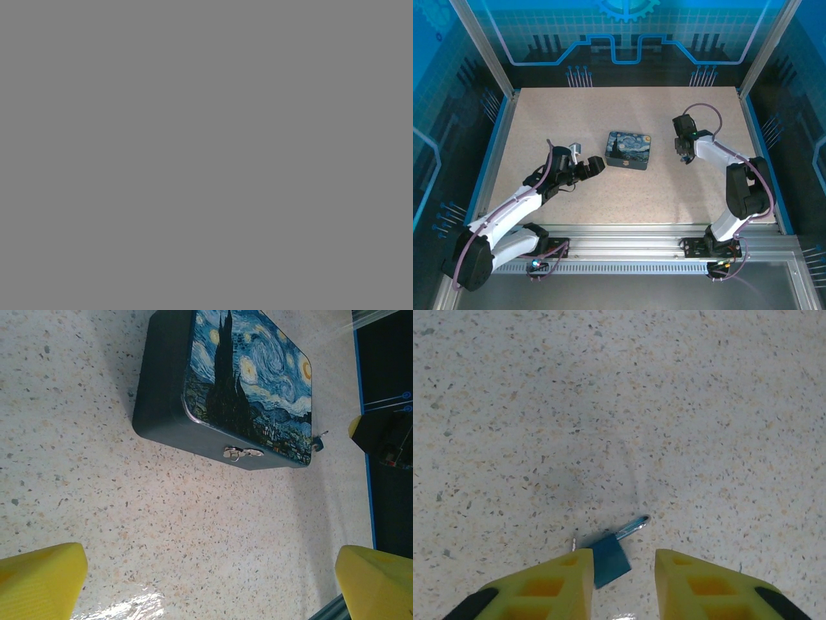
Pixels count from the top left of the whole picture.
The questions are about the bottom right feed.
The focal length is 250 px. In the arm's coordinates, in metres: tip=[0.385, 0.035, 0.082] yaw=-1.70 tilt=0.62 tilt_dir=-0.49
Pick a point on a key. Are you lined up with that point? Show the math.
Key: pixel (610, 558)
Spot straight below the gripper: (596, 534)
Offset right in the image: about 0.008 m
Offset up in the image: about -0.013 m
Image right, in the arm's axes = (cos(yaw), sin(yaw)) = (cos(-1.70), sin(-1.70)) = (-0.129, -0.992)
Image up, in the arm's axes = (-sin(yaw), cos(yaw)) = (0.992, -0.129)
Move = offset right * image right + offset up * image up = 0.008 * (-0.129, -0.992) + (-0.013) * (0.992, -0.129) = (-0.014, -0.006) m
Target = tip + move = (0.385, 0.035) + (-0.014, -0.006) = (0.371, 0.029) m
Length of the move = sqrt((-0.014)^2 + (-0.006)^2) = 0.015 m
Lined up (within 0.02 m)? 0.015 < 0.02, so yes
